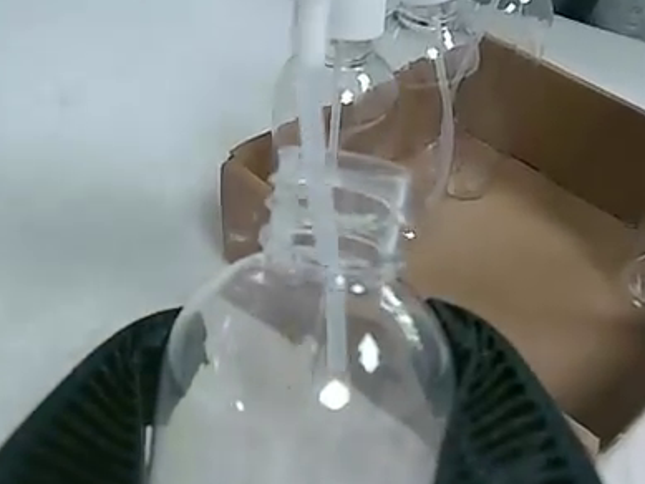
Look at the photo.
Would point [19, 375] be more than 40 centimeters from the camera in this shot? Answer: nope
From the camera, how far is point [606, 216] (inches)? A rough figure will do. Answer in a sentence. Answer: The depth of point [606, 216] is 14 inches.
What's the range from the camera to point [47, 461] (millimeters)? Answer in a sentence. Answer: Relative to the camera, point [47, 461] sits at a depth of 94 millimeters.
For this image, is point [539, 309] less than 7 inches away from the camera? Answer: nope
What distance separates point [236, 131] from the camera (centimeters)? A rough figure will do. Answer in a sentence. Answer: From where the picture was taken, point [236, 131] is about 40 centimeters away.
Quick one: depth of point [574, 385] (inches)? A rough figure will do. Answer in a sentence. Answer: Point [574, 385] lies at roughly 11 inches from the camera.
